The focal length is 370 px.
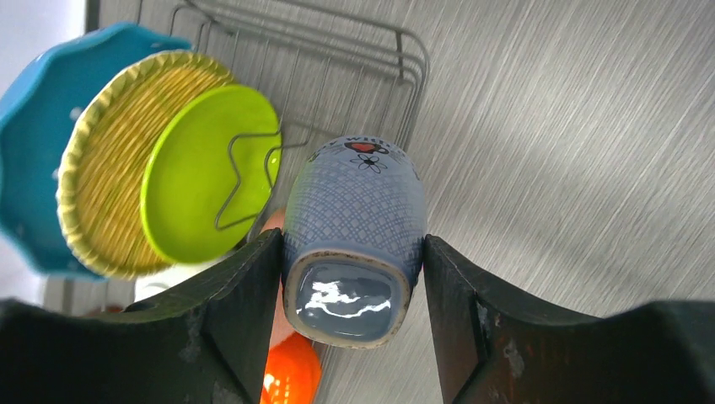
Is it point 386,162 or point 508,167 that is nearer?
point 386,162

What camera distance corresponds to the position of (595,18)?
275 millimetres

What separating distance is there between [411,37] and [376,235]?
0.25 meters

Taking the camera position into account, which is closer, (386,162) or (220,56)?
(386,162)

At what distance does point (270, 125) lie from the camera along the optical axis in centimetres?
32.0

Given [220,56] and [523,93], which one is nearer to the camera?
[523,93]

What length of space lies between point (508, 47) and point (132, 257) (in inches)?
13.30

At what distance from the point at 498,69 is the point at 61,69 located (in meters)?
0.30

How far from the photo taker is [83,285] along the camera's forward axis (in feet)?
1.54

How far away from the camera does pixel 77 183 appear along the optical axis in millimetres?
207

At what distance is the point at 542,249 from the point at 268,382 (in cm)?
27.1

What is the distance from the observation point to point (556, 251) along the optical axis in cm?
31.3

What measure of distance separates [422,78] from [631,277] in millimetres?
243

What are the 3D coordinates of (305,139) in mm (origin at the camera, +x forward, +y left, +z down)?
(353, 52, -62)

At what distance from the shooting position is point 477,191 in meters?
0.32

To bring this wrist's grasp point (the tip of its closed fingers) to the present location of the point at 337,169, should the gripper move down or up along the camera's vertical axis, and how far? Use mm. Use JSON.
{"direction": "up", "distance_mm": 30}

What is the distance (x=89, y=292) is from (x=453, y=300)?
1.746 feet

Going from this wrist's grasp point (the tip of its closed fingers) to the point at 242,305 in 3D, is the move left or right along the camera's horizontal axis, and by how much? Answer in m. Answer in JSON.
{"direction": "left", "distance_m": 0.029}

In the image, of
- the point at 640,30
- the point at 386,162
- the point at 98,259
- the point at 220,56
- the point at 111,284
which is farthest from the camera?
the point at 111,284

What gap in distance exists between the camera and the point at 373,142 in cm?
15.6

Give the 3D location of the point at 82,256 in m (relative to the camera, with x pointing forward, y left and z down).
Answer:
(0.227, 0.174, 0.033)

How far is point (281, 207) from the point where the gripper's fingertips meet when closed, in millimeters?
230

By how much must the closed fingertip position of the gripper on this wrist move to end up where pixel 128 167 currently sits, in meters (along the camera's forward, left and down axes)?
(0.096, 0.154, -0.041)

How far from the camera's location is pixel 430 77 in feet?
1.03

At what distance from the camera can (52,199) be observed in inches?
9.28

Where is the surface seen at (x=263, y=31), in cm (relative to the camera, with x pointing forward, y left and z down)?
(34.6, 9.2, -16.4)

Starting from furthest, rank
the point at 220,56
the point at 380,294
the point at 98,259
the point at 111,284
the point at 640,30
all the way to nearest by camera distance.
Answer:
the point at 111,284, the point at 220,56, the point at 640,30, the point at 98,259, the point at 380,294
